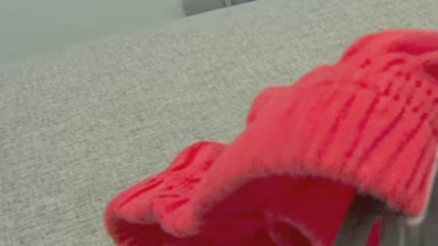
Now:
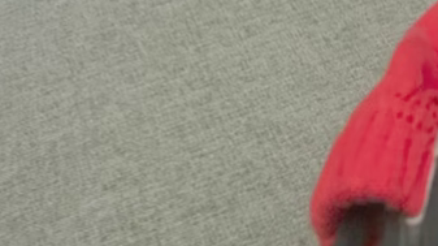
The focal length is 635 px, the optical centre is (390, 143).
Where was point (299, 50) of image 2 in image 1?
out of view
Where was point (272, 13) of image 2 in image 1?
[56, 221]
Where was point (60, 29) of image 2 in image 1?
out of view
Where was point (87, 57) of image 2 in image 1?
out of view
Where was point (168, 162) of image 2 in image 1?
out of view
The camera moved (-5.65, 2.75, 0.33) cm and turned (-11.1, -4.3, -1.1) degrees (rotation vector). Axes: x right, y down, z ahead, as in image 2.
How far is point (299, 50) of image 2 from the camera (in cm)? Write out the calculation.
Match in image 1: out of view, so can't triangulate
Depth by eye ≈ 20.8 cm
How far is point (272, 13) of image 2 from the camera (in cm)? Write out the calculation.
Match in image 1: (56, 221)
Lens distortion: small
With the camera's turn undone = (56, 221) rotated by (11.1, 4.3, 1.1) degrees = (116, 91)
Parallax in x = 116 − 272 = -156 px
Pixels from centre = 116 − 390 = -274 px
Depth = (focal length × move right − pixels from centre × move ahead) ÷ parallax = (635 × (-5.65) − (-274) × 0.33) ÷ (-156) = (-3587.75 − (-90.42)) ÷ (-156) = -3497.33 ÷ (-156) = 22.4 cm
